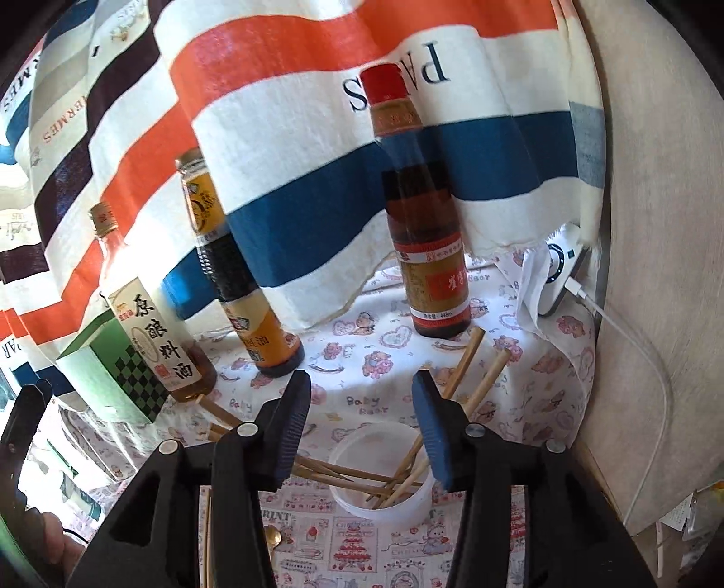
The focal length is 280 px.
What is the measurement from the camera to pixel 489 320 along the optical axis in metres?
0.267

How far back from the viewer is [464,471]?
0.063 meters

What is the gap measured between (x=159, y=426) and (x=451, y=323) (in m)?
0.401

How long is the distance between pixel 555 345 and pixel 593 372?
7.3cm

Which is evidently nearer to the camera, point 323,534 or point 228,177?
point 228,177

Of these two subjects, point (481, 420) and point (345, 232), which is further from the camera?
point (481, 420)

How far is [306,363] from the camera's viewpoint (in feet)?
0.975

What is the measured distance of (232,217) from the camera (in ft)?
0.584

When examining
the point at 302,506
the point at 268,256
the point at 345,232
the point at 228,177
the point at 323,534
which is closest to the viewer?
the point at 228,177

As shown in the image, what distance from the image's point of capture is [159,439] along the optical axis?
0.973 ft

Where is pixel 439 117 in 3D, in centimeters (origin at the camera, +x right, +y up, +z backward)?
(5.8, 14.1, -16.9)

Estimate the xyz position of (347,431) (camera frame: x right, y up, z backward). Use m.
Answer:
(-0.016, -0.137, -0.281)

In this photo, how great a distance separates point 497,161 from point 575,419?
0.316m

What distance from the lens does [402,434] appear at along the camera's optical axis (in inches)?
10.08

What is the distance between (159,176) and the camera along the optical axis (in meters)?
0.205

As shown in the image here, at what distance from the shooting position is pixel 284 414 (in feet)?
0.295

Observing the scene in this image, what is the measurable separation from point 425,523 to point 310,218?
317mm

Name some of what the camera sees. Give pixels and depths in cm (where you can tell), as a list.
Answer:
- gold spoon (272, 538)
- white charger (559, 272): 22.1 cm
- loose chopstick (207, 534)
- chopsticks (469, 358): 20.5 cm
